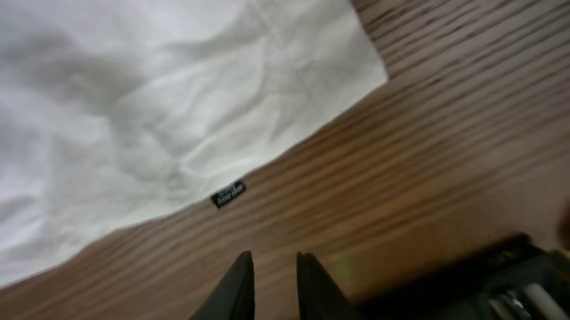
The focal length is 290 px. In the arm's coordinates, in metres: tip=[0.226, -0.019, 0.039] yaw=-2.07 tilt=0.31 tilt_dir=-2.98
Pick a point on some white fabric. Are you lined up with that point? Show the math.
White fabric: at (163, 92)
Going straight down, the gripper lands at: (260, 163)
Offset right in the image ≈ -0.034 m
Offset up in the image ≈ 0.040 m
Image right, in the arm's axes = (cos(yaw), sin(yaw)) = (cos(-2.07), sin(-2.07)) = (-0.479, -0.878)
Image up, in the arm's axes = (-sin(yaw), cos(yaw)) = (0.878, -0.479)
Move = offset right × image right + offset up × image up = -0.034 × (-0.479, -0.878) + 0.040 × (0.878, -0.479) = (0.051, 0.011) m
New position = tip + move = (0.226, -0.019) + (0.051, 0.011) = (0.277, -0.008) m
Length of the move = √(0.051² + 0.011²) = 0.052 m
Lined up (within 0.02 m)? 0.052 ≥ 0.02, so no
